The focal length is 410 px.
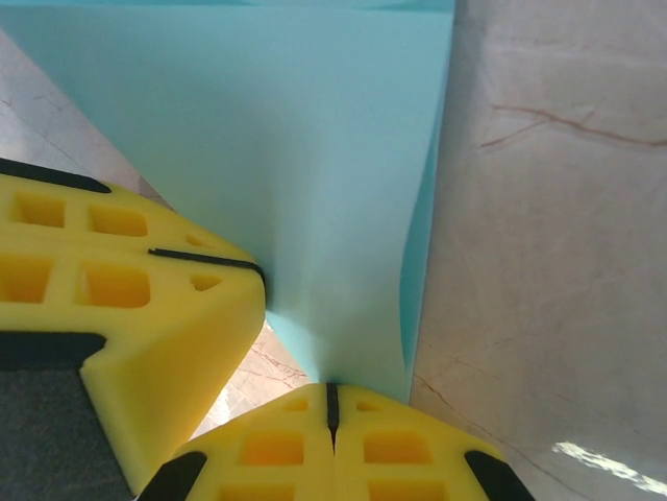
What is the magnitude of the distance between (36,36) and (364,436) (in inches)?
4.28

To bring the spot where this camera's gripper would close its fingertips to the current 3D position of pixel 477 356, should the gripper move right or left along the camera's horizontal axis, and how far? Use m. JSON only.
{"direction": "right", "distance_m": 0.024}

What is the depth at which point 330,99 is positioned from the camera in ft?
0.204

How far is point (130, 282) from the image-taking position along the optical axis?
2.67 inches

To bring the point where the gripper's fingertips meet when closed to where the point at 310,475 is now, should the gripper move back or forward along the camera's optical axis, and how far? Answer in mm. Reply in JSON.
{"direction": "back", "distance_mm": 36}

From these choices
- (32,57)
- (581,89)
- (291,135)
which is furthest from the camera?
(32,57)

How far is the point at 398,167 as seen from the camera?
0.202ft

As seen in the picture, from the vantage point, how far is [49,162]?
115 millimetres

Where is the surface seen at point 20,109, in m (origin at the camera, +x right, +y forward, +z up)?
(-0.084, 0.111, 0.039)

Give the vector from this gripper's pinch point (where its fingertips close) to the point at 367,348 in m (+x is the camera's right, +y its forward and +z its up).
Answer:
(0.006, -0.012, 0.016)

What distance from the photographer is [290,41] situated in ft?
0.203

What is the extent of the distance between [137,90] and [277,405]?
6.9cm

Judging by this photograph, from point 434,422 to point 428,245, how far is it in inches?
1.23

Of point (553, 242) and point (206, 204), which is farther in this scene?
point (206, 204)

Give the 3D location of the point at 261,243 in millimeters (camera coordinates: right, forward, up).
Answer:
(-14, 83, 2)

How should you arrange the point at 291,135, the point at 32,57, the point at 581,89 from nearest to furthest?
the point at 581,89 → the point at 291,135 → the point at 32,57

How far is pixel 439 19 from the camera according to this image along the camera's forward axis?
0.051m

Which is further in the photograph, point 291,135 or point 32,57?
point 32,57

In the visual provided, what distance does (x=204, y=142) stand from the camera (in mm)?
79

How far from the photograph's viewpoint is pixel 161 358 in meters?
0.058

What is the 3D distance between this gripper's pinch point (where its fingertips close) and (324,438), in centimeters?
2.7

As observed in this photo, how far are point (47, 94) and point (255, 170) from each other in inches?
2.65

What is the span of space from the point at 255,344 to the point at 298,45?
6.9 centimetres

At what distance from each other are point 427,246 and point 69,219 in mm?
61

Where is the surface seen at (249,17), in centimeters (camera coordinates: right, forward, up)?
(-1.2, 6.4, 3.7)

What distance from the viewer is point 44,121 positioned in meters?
0.107
